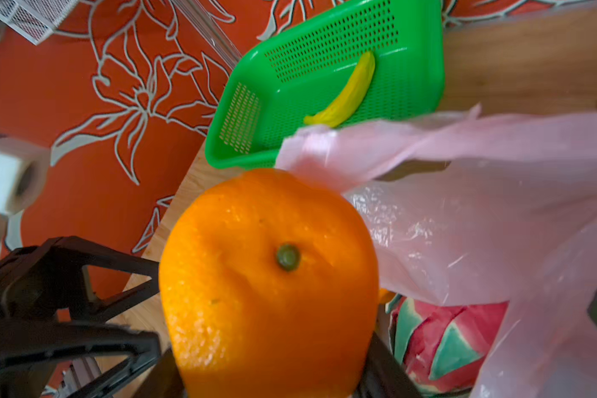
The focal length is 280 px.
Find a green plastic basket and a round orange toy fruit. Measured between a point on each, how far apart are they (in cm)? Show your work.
Green plastic basket: pixel (319, 34), depth ≈ 50.0 cm
Round orange toy fruit: pixel (266, 289), depth ≈ 7.3 cm
Gap across the image ≈ 26.4 cm
Depth gap = 50.0 − 7.3 = 42.7 cm
Total distance = √(gap across the image² + depth gap²) = √(26.4² + 42.7²) = 50.2 cm
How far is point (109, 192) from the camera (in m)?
0.620
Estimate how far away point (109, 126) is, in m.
0.606
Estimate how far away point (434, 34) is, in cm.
32.9
